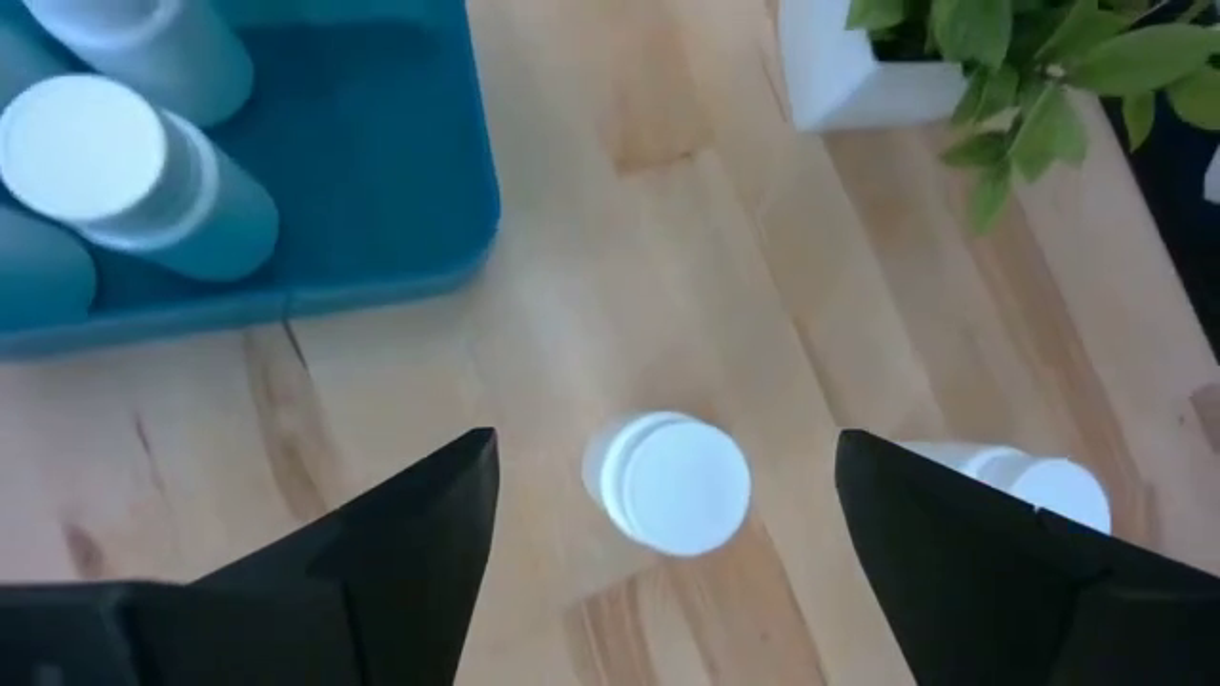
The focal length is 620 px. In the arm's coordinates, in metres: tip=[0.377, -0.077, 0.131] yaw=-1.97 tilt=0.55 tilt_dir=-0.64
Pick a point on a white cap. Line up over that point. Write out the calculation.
White cap: pixel (671, 488)
Where the gripper would land: (622, 459)
Gap right in the image ≈ 0.013 m
Gap up in the image ≈ -0.008 m
Image right, in the arm's axes = (cos(yaw), sin(yaw)) = (cos(-1.97), sin(-1.97)) = (-0.389, -0.921)
Image up, in the arm's axes = (-sin(yaw), cos(yaw)) = (0.921, -0.389)
Move = gap right * image right + gap up * image up = 0.013 * (-0.389, -0.921) + (-0.008) * (0.921, -0.389) = (-0.012, -0.009) m
New position = tip + move = (0.377, -0.077) + (-0.012, -0.009) = (0.365, -0.086) m
Distance to move = sqrt((-0.012)^2 + (-0.009)^2) = 0.015 m
Lined up before the move (within 0.02 m)? 0.015 < 0.02, so yes
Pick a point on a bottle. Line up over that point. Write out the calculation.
Bottle: pixel (111, 168)
Where the gripper would land: (622, 459)
Gap right in the image ≈ -0.124 m
Gap up in the image ≈ 0.068 m
Image right, in the arm's axes = (cos(yaw), sin(yaw)) = (cos(-1.97), sin(-1.97)) = (-0.389, -0.921)
Image up, in the arm's axes = (-sin(yaw), cos(yaw)) = (0.921, -0.389)
Move = gap right * image right + gap up * image up = -0.124 * (-0.389, -0.921) + 0.068 * (0.921, -0.389) = (0.111, 0.088) m
New position = tip + move = (0.377, -0.077) + (0.111, 0.088) = (0.488, 0.011) m
Distance to move = sqrt(0.111^2 + 0.088^2) = 0.142 m
Lined up before the move (within 0.02 m)? 0.142 >= 0.02, so no
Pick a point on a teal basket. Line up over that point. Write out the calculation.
Teal basket: pixel (357, 132)
Where the gripper would land: (622, 459)
Gap right in the image ≈ -0.090 m
Gap up in the image ≈ 0.119 m
Image right, in the arm's axes = (cos(yaw), sin(yaw)) = (cos(-1.97), sin(-1.97)) = (-0.389, -0.921)
Image up, in the arm's axes = (-sin(yaw), cos(yaw)) = (0.921, -0.389)
Move = gap right * image right + gap up * image up = -0.090 * (-0.389, -0.921) + 0.119 * (0.921, -0.389) = (0.145, 0.037) m
New position = tip + move = (0.377, -0.077) + (0.145, 0.037) = (0.522, -0.040) m
Distance to move = sqrt(0.145^2 + 0.037^2) = 0.150 m
Lined up before the move (within 0.02 m)? 0.150 >= 0.02, so no
